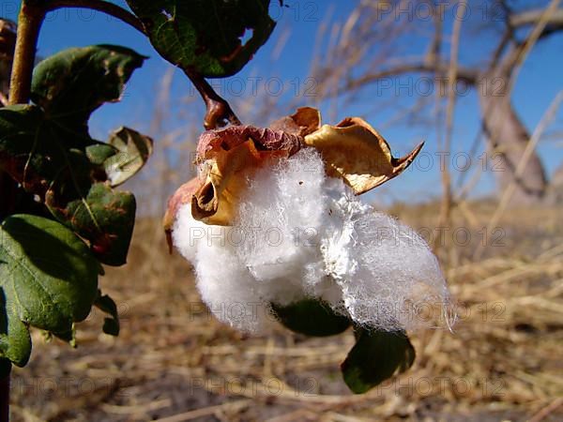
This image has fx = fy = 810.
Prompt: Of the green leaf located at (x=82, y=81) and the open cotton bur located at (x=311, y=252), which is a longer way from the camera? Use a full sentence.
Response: Of the green leaf located at (x=82, y=81) and the open cotton bur located at (x=311, y=252), the camera is farther from the green leaf.

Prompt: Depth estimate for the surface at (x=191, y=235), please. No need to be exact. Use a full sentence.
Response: Looking through the camera, the surface at (x=191, y=235) is about 21 cm away.

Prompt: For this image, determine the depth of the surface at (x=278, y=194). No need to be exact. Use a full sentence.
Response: Measured from the camera, the surface at (x=278, y=194) is 20 cm away.

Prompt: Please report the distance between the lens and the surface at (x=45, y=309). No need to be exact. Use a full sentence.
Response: The surface at (x=45, y=309) is at a depth of 21 cm.

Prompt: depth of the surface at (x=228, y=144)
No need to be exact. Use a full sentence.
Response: Seen from the camera, the surface at (x=228, y=144) lies at a depth of 20 cm.

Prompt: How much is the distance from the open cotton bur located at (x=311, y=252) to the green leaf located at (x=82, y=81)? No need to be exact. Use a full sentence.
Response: The 3D distance between the open cotton bur located at (x=311, y=252) and the green leaf located at (x=82, y=81) comes to 9 cm.

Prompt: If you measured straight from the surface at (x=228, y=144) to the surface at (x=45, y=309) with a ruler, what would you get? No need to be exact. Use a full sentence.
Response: The surface at (x=228, y=144) and the surface at (x=45, y=309) are 6 cm apart.

